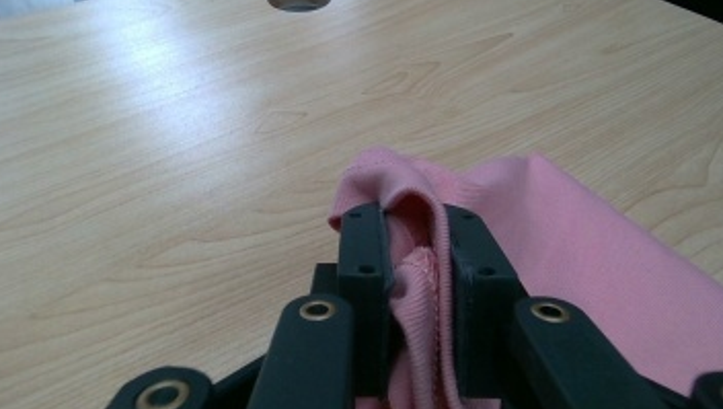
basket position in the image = Basket not found
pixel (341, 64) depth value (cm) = 29.0
